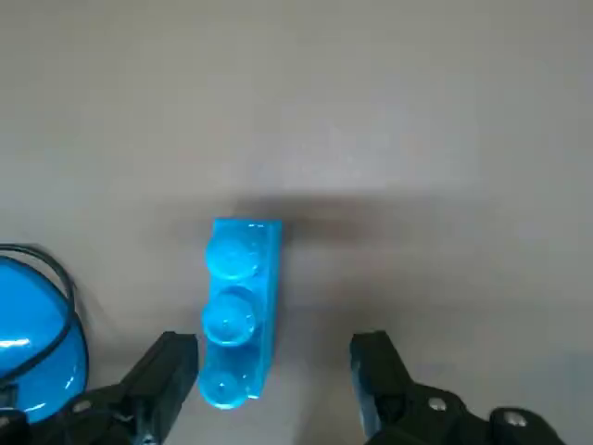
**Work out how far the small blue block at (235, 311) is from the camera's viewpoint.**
Approximately 0.172 meters

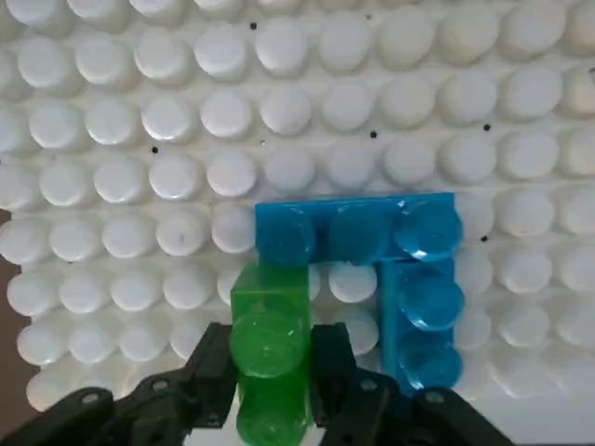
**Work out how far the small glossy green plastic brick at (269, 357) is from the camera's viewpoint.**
Approximately 0.114 meters

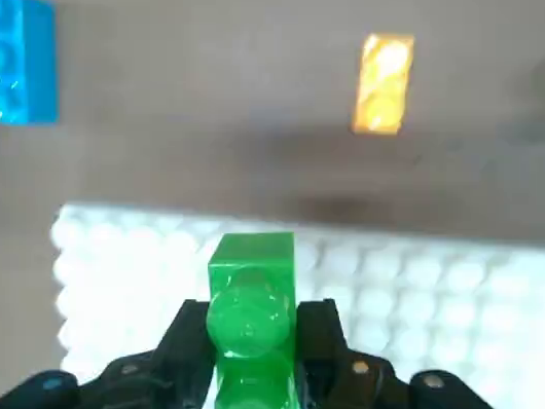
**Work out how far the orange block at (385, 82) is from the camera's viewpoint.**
Approximately 0.256 meters

